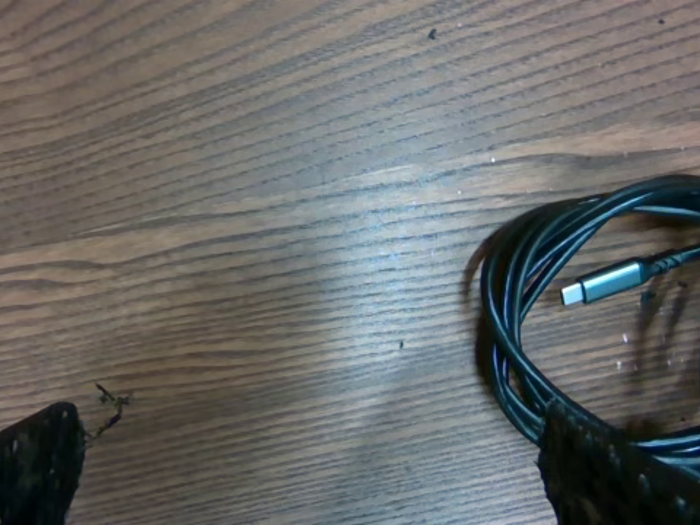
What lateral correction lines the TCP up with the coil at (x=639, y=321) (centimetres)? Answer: 12.9 cm right
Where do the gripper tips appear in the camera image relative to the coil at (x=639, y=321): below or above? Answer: below
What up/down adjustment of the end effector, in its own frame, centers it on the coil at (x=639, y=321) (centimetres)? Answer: 3.1 cm down
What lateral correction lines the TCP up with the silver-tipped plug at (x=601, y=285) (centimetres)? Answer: 10.4 cm right
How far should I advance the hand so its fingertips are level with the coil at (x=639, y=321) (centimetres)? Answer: 8.8 cm
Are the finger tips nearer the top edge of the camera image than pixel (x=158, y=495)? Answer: yes
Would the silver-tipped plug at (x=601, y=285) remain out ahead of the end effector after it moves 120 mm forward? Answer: no
